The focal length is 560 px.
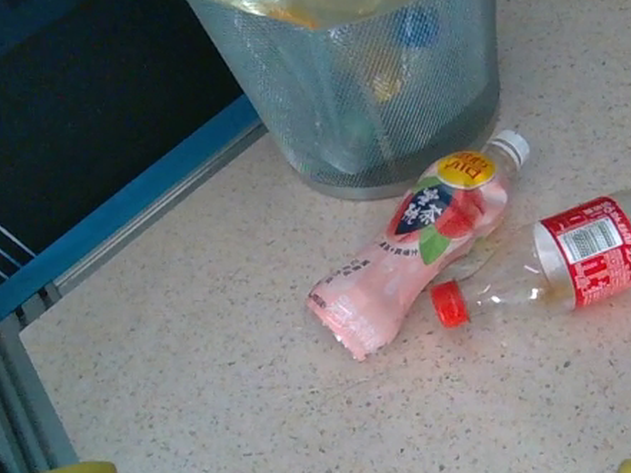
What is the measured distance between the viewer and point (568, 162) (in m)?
0.449

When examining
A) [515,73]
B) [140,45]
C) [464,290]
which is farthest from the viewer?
[140,45]

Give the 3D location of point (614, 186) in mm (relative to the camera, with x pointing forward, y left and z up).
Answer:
(418, -230, 39)

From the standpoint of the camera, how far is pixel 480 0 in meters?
0.406

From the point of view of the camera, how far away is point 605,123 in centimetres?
46.0

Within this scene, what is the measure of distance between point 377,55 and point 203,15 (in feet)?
0.420

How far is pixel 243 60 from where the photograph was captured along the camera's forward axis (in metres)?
0.425

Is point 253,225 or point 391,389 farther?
point 253,225

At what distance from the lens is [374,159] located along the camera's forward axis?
0.454 m

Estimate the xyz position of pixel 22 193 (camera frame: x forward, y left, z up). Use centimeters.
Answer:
(60.1, 30.1, 4.3)

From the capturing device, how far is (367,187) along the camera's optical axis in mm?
484

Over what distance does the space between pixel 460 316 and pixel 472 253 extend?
6.9 centimetres

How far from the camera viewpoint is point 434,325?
397 mm

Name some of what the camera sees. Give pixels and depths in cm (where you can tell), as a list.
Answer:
- clear red-label bottle [584,259]
- pink bottle [419,247]: 37.5 cm
- bin [355,75]: 39.0 cm

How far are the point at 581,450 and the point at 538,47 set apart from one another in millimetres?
397

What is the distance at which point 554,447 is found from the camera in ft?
1.039

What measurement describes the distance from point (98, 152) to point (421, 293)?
0.402 meters

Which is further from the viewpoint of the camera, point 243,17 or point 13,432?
point 13,432
